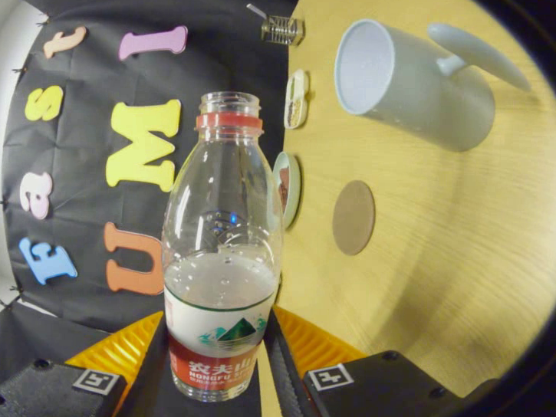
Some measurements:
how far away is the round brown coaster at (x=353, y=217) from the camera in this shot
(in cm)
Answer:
32.1 cm from the camera.
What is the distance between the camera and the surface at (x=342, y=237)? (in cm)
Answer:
Close to 34.1 cm.
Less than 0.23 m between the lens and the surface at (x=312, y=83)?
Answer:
No
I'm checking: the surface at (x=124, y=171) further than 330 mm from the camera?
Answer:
Yes
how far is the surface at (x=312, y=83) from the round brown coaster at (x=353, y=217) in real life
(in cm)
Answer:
Estimated: 37.7 cm.
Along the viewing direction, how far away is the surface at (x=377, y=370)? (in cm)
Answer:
Roughly 6.7 cm from the viewpoint.
